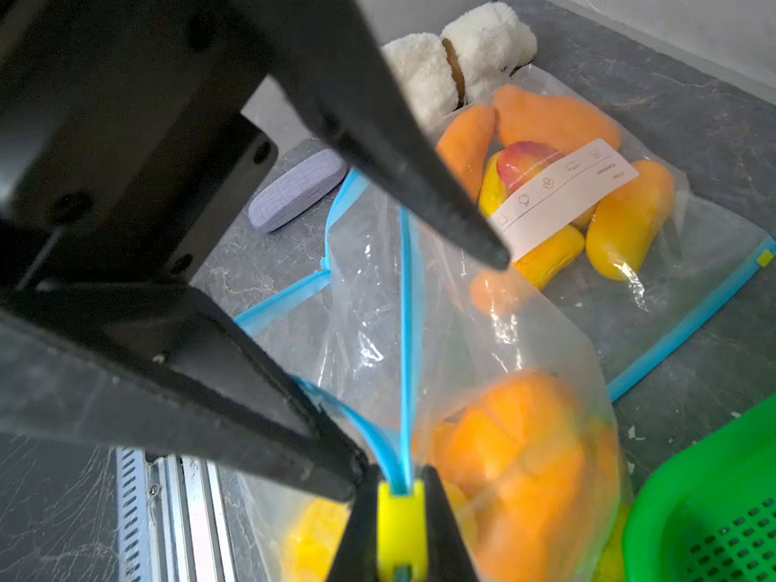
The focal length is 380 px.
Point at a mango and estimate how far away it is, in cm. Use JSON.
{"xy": [635, 209], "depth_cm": 34.4}
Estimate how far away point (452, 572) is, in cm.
6.1
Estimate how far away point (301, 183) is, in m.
0.555
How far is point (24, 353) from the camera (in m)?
0.066
